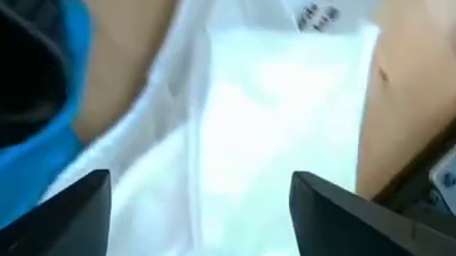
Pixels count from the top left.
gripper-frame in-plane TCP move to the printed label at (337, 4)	3.6 inches to the right, then 1.4 inches up
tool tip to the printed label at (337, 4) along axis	6.4 inches
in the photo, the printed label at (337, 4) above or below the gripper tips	above
